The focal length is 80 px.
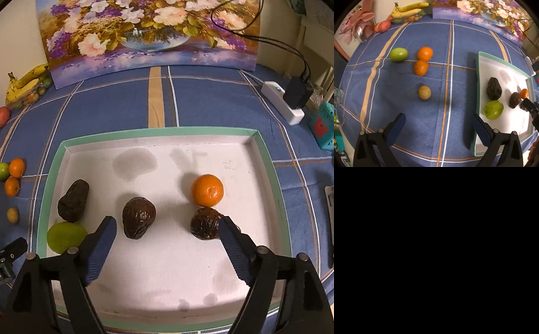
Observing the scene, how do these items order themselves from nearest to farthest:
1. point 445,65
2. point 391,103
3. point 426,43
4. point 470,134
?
point 470,134, point 391,103, point 445,65, point 426,43

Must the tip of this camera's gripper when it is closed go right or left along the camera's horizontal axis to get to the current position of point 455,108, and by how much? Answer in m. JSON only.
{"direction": "right", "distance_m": 0.035}

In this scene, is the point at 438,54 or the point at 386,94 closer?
the point at 386,94

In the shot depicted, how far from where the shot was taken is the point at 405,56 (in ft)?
0.56

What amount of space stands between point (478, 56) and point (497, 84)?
79mm

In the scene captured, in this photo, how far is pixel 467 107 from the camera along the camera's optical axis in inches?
5.85

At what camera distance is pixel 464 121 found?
0.460ft

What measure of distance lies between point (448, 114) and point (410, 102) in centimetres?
8.0

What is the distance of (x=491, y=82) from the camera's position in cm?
14.1

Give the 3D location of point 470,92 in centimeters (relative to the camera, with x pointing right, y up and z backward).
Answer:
(7.1, -0.4, -15.8)

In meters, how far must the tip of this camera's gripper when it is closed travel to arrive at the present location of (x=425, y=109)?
0.03

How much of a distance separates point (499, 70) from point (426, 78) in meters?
0.21

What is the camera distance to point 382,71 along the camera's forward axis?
0.18 m

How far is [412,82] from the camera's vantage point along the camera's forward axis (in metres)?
0.17

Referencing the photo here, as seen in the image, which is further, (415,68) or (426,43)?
(426,43)

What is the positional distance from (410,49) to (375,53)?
0.16 m

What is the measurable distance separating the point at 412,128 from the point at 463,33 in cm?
32.4

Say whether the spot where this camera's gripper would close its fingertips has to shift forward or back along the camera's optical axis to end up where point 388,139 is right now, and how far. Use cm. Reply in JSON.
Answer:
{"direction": "back", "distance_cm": 7.7}

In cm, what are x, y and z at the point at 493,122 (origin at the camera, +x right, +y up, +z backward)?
(12.7, -7.2, -13.4)

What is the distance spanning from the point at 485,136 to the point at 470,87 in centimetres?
11.5

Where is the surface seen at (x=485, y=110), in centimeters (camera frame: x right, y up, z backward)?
(9.0, -3.8, -12.4)

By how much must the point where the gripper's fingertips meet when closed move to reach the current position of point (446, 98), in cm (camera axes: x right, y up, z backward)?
(1.9, 1.9, -2.4)

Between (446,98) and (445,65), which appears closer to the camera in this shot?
(446,98)

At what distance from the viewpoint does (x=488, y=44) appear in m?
0.20

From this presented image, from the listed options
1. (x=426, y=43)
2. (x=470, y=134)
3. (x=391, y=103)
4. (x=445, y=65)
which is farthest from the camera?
(x=426, y=43)

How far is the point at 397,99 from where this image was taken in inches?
6.09

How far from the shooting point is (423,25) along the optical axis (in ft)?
0.78
